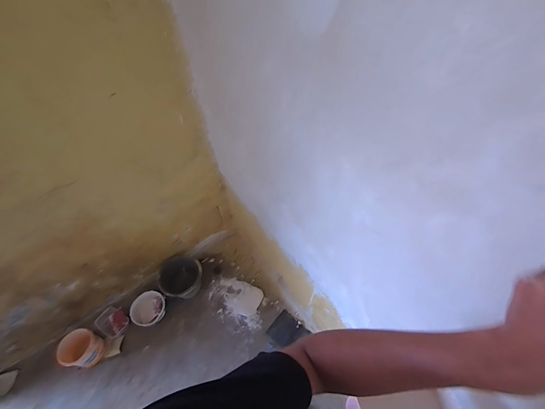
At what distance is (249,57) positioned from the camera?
874mm

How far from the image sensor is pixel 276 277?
5.076 ft

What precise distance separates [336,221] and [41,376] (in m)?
1.728

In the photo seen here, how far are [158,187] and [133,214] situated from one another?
17.2 centimetres

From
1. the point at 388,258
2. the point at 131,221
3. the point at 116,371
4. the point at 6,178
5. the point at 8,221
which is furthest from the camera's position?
the point at 116,371

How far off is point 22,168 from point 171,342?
3.549 feet

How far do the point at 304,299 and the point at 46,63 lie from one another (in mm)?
1439

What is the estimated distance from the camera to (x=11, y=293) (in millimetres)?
1147

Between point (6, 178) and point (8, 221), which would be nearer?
point (6, 178)

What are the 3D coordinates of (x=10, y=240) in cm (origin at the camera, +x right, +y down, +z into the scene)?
(-98.8, 13.7, 101.6)

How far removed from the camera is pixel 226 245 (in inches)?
67.93

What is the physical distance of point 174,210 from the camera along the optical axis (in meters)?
1.408

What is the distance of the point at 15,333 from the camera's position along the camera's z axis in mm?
1275

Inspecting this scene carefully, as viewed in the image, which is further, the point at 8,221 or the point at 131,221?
the point at 131,221

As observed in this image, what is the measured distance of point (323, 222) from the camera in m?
0.760

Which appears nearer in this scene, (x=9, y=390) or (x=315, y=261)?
(x=315, y=261)

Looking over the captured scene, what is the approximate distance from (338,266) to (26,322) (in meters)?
1.491

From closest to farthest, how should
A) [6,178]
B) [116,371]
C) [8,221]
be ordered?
[6,178], [8,221], [116,371]

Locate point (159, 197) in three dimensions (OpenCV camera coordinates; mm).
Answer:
(-543, -34, 1303)

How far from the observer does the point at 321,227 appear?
788 mm

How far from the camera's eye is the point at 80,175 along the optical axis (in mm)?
1015

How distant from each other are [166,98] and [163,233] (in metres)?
0.713

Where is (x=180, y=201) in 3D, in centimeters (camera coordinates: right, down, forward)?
(-47.7, -1.2, 140.3)
